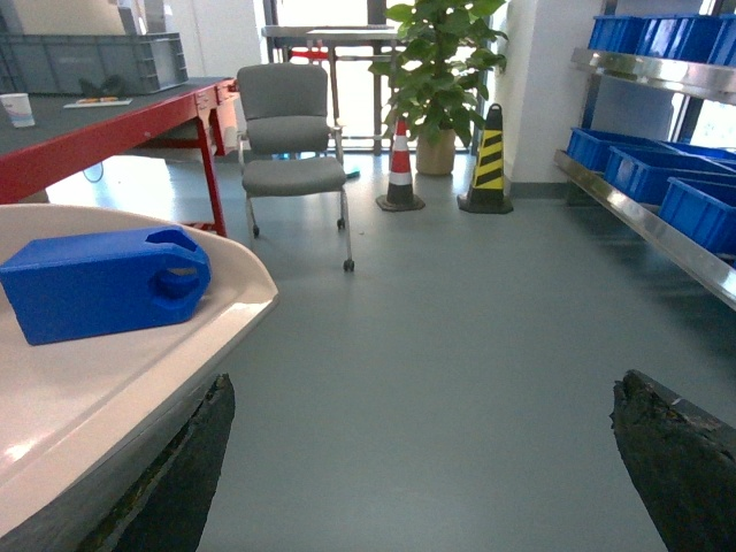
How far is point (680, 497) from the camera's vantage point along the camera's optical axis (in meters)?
0.078

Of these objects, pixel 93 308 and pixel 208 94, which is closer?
pixel 93 308

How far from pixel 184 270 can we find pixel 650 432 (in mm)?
247

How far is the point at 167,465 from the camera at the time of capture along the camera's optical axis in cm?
7.3

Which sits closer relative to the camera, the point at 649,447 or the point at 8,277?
the point at 649,447

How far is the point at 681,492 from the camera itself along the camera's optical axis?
3.05 inches

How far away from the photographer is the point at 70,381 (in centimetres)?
22.5

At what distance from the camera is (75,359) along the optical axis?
238mm

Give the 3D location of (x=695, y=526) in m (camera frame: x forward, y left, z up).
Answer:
(0.075, -0.052, -0.040)

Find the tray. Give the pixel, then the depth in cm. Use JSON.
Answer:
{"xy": [105, 392], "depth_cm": 21.9}

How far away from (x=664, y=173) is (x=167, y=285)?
7.359ft

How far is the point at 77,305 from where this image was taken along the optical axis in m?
0.244

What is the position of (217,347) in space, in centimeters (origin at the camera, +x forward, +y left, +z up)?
(23.9, 8.2, -3.3)

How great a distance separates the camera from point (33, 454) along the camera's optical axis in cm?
19.2

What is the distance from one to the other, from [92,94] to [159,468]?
2282 millimetres

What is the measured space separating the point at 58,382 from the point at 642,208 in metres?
2.261

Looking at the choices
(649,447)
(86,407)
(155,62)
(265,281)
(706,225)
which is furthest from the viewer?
(155,62)

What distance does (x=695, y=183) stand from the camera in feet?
6.089
